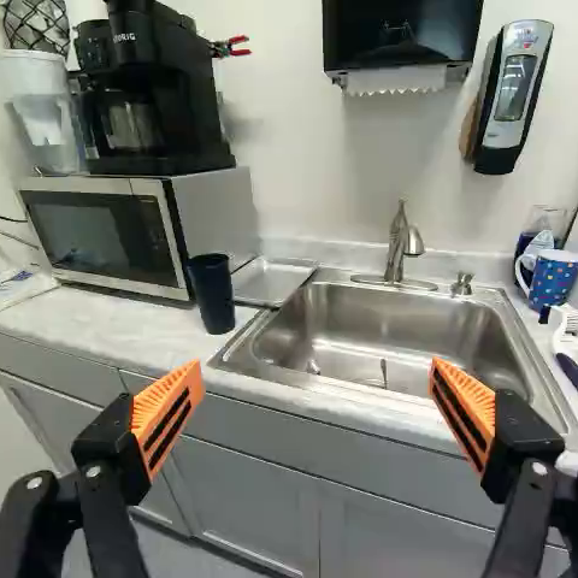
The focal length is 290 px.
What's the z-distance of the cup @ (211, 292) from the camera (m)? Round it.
approximately 0.60 metres
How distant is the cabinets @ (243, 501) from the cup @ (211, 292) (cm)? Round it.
approximately 52 centimetres
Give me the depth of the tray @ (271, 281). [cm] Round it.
approximately 88 centimetres
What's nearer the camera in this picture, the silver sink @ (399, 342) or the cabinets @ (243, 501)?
the cabinets
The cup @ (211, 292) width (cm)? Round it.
approximately 8 centimetres
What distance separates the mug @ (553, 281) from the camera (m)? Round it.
approximately 0.67 metres
